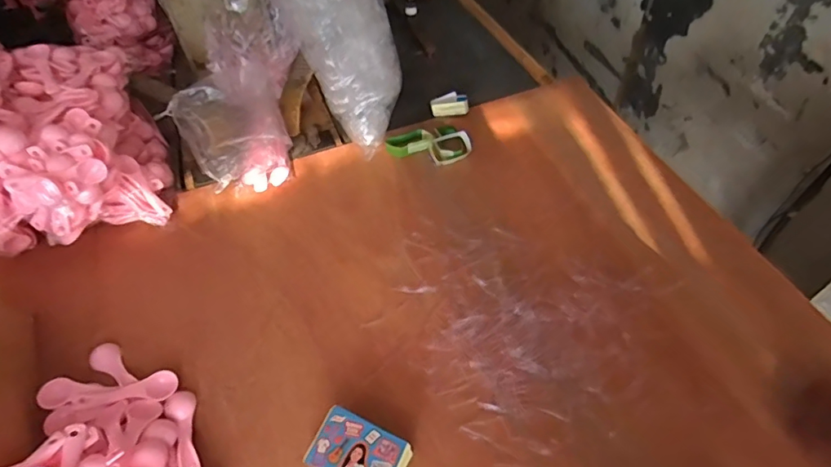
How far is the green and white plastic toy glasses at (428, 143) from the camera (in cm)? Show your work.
Opposite edges: (387, 151), (471, 141)
True size ≈ 14.2 cm
Size in the image = √((471 - 387)² + (151 - 141)²) = 85 px
Focal length ≈ 490 px
Distance = focal length · true size / size in the image = 490 · 14.2 / 85 = 81.9 cm
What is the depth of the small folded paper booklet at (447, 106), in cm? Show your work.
Opposite edges: (430, 107), (468, 102)
True size ≈ 7.1 cm
Size in the image = √((468 - 430)² + (107 - 102)²) = 38 px
Distance = focal length · true size / size in the image = 490 · 7.1 / 38 = 91.6 cm
